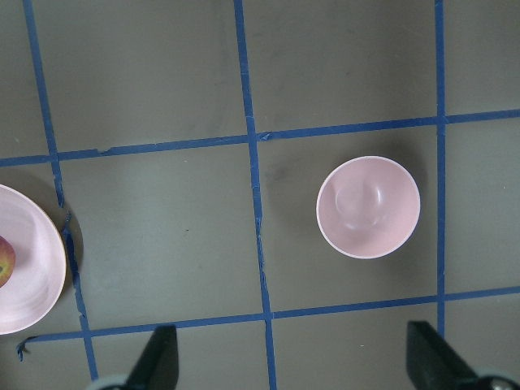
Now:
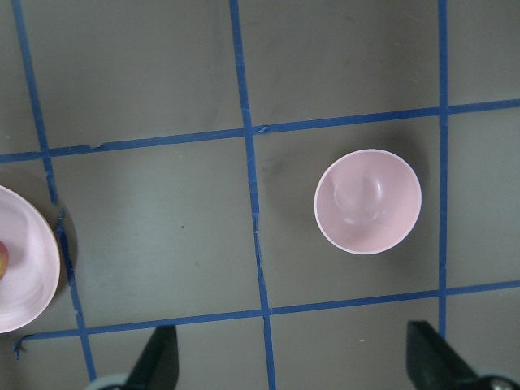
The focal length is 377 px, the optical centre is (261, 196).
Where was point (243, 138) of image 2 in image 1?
[247, 144]
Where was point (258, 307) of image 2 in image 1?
[260, 311]
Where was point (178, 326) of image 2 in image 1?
[180, 329]
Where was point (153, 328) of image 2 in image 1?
[154, 329]
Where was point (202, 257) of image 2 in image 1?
[205, 261]
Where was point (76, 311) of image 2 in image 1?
[80, 313]
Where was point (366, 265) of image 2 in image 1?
[365, 270]
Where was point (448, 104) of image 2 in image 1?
[446, 114]
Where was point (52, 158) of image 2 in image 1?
[60, 162]
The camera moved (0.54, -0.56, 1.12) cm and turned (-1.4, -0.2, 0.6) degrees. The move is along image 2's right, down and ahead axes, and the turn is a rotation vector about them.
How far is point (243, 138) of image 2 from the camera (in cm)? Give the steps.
In image 1: (247, 144)
Lens distortion: small
With the camera's turn undone = (247, 144) rotated by (1.4, 0.2, -0.6) degrees = (248, 135)
Parallax in x = 248 - 243 = 5 px, too small to triangulate
Depth by eye ≈ 45.4 cm
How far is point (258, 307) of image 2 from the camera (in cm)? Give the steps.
In image 1: (260, 311)
Lens distortion: small
With the camera's turn undone = (260, 311) rotated by (1.4, 0.2, -0.6) degrees = (262, 301)
Parallax in y = 301 - 307 = -6 px, too small to triangulate
Depth by eye ≈ 50.0 cm
